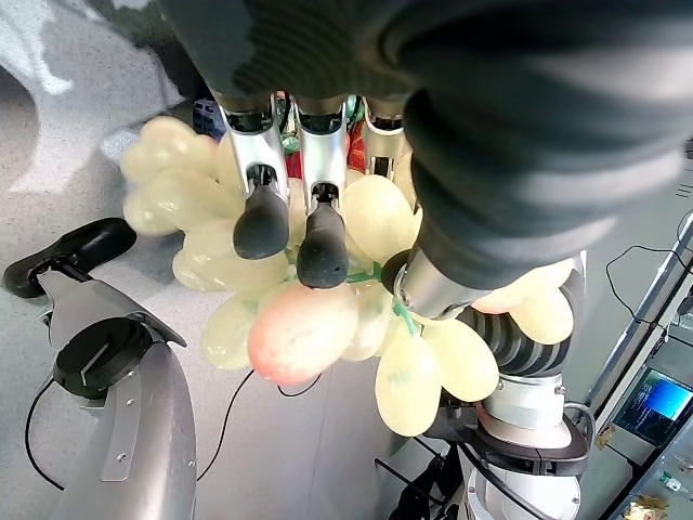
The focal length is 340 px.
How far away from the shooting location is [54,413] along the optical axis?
0.69m

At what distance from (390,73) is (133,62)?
2.257 ft

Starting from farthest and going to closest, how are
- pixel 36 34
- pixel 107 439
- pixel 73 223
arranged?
pixel 73 223 > pixel 36 34 > pixel 107 439

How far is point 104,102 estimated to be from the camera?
0.55 metres

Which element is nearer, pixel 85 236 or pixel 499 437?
pixel 499 437

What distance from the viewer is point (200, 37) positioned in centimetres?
6.2

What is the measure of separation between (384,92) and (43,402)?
903 mm

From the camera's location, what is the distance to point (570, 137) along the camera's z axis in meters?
0.04

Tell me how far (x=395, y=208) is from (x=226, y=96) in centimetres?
6.5

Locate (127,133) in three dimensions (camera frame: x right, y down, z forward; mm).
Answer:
(-386, -258, 585)

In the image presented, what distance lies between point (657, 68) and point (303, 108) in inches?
3.28

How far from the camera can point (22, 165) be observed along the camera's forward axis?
52.0 centimetres

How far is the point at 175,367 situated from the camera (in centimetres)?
34.5

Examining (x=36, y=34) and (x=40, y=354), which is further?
(x=40, y=354)

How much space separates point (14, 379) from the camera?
62.6 centimetres

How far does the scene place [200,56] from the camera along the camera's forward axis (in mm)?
67

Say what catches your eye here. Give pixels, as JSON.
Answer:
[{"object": "grapes", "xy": [303, 325]}]

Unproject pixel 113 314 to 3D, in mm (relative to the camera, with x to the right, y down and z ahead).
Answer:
(-263, 34, 377)
